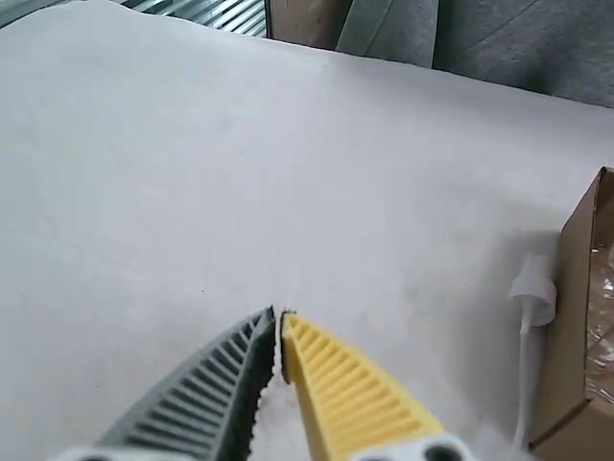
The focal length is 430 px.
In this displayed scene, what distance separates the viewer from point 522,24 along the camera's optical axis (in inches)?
15.74

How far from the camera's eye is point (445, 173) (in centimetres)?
32.2

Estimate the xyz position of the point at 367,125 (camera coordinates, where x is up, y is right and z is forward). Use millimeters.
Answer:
(90, 50, 364)

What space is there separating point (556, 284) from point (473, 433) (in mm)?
108

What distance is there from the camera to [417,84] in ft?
1.355

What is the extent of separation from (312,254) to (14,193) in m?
0.210

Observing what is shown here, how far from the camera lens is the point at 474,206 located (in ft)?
0.975

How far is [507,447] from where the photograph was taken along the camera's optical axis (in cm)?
18.8

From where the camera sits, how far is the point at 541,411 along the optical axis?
19.8 cm

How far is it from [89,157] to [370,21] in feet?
1.054

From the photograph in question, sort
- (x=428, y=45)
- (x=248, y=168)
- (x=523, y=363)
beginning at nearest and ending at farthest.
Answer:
(x=523, y=363) < (x=248, y=168) < (x=428, y=45)

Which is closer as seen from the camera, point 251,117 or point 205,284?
point 205,284

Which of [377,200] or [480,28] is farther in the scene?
[480,28]

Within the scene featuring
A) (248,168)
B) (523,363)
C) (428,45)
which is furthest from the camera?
(428,45)

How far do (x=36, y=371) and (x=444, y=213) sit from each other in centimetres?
25.0

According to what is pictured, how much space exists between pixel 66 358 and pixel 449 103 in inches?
13.83

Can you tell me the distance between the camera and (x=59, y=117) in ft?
1.195

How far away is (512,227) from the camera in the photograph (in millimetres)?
284

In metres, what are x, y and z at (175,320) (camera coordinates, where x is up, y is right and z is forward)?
(-0.047, -0.070, 0.229)

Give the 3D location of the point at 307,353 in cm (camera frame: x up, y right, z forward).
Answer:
(-3.3, 0.0, 11.7)

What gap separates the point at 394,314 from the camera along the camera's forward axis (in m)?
0.233

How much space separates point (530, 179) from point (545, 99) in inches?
4.88

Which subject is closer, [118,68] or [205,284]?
[205,284]
